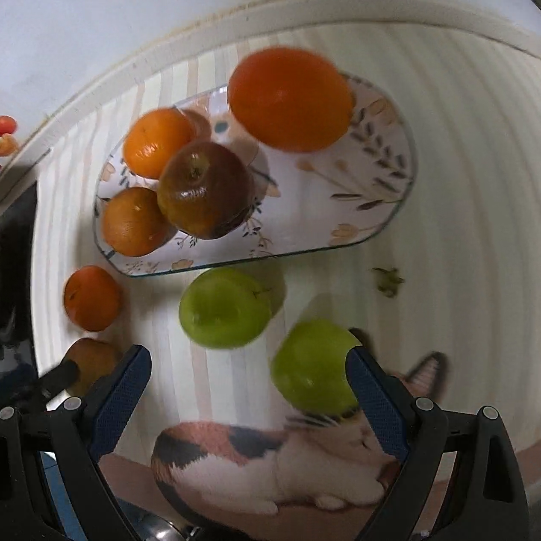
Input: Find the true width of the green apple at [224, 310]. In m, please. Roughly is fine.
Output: 0.05m.
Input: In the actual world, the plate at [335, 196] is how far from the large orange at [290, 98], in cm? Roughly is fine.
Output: 8cm.
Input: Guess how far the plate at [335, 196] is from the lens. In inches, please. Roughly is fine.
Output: 7in.
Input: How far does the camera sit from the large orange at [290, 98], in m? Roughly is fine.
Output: 0.12m.
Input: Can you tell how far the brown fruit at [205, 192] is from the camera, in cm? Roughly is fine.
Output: 15cm.
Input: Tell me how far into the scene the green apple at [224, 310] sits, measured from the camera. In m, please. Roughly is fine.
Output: 0.15m.
